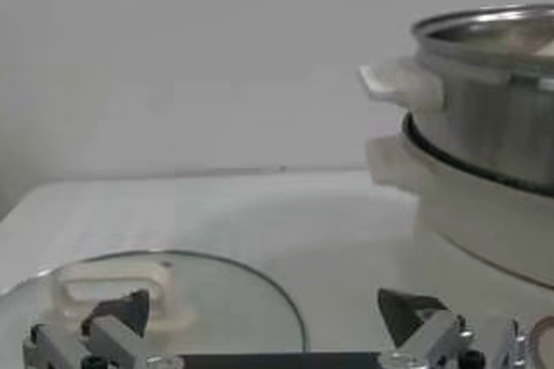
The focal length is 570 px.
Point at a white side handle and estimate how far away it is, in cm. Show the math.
Position in the image: (397, 82)
Edge pixels: (362, 84), (442, 84)
Size in pixels = 442 - 362 = 80 px
Real size ≈ 4.9 cm
Depth = focal length × real size / size in pixels = 570 × 4.9 / 80 = 34.9 cm
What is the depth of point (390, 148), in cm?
41.2
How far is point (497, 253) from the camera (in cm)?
33.5
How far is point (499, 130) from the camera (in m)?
0.309
